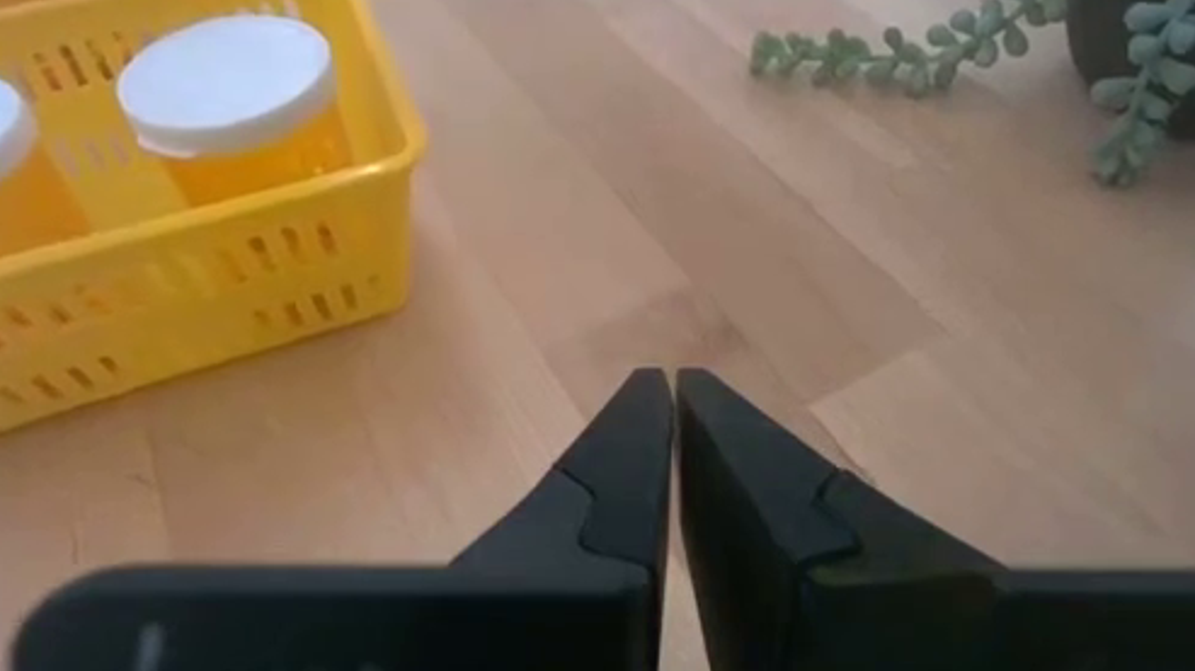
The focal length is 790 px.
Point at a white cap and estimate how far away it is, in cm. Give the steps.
Pixel: (229, 81)
Endpoints: (120, 97), (332, 73)
Span in pixels = sqrt((332 - 120)^2 + (97 - 73)^2) = 213 px
Physical span ≈ 4.5 cm
Depth = focal length * physical span / span in pixels = 790 * 4.5 / 213 = 16.7 cm
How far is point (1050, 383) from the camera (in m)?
0.197
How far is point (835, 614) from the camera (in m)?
0.051
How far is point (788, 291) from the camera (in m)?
0.220
